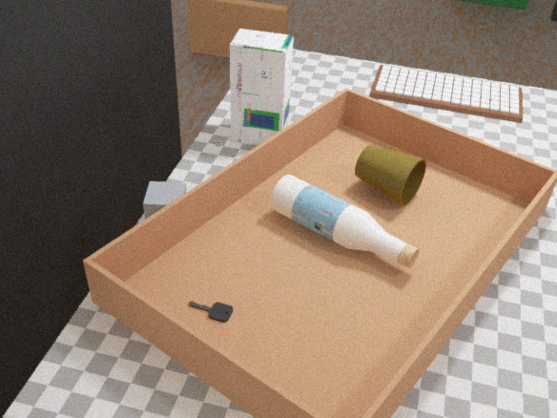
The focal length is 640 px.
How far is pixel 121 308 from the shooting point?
2.615ft

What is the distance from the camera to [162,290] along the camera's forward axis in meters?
0.861

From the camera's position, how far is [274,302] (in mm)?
852

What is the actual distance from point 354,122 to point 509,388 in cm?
59.1

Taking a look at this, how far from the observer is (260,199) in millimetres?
1024

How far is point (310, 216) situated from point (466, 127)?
0.463m

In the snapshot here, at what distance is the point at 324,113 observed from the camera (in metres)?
1.135

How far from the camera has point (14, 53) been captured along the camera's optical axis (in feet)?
3.175

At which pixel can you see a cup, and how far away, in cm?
(391,173), 98.8 cm

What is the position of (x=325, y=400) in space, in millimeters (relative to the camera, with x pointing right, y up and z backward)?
(55, -222, -735)

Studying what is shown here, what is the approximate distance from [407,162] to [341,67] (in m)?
0.488

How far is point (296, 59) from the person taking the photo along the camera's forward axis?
56.12 inches

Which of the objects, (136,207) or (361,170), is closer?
(361,170)

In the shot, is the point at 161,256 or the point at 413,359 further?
the point at 161,256

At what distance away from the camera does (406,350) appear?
79.6 cm

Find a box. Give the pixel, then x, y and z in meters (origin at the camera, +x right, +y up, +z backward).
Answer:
(259,85), at (-0.031, 0.206, -1.076)

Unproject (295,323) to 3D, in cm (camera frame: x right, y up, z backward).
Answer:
(2.2, -14.9, -82.4)

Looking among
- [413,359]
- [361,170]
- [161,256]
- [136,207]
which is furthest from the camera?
[136,207]

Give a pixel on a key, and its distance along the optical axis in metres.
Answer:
(216, 310), 0.831 metres

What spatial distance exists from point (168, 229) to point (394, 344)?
0.350 metres

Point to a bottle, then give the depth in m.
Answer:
[338, 219], 0.912 m
